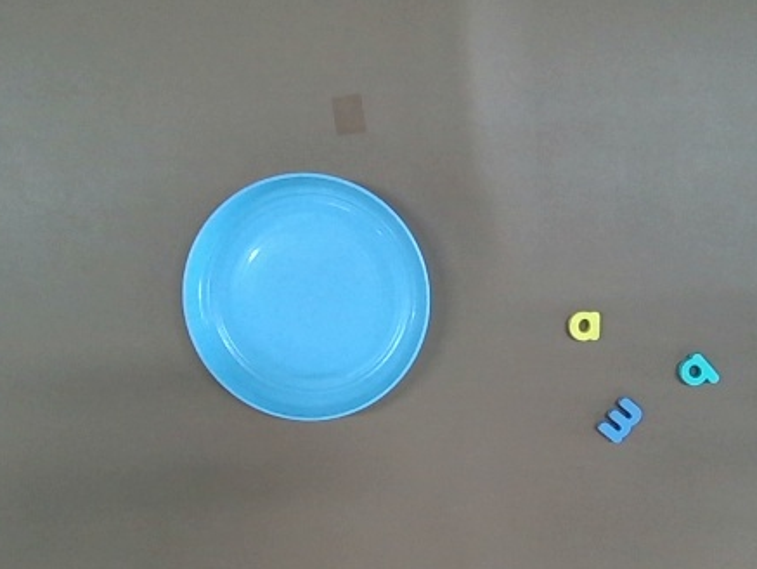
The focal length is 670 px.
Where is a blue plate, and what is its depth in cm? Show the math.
Pixel: (304, 276)
Opposite edges: (184, 297), (428, 297)
Size in the image = 428 − 184 = 244 px
Actual size ≈ 19.6 cm
Depth = focal length × actual size ÷ size in the image = 670 × 19.6 ÷ 244 = 53.8 cm
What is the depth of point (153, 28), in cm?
52.3
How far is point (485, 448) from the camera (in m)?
0.586
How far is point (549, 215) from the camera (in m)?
0.550
